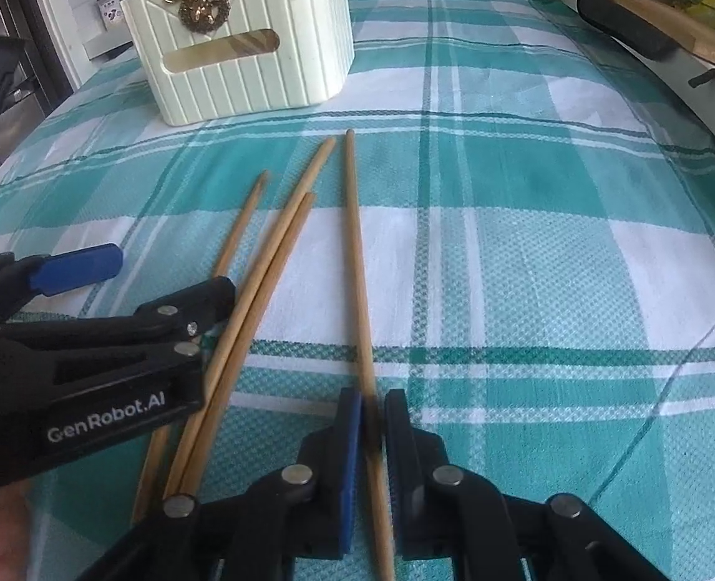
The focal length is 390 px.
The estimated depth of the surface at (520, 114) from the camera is 0.229 m.
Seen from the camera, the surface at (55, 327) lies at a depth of 0.090 m.
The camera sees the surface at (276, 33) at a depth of 0.212 m.
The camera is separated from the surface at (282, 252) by 0.172 m.
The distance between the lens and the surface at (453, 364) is 0.134 m.
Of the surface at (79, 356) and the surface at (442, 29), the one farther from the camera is the surface at (442, 29).
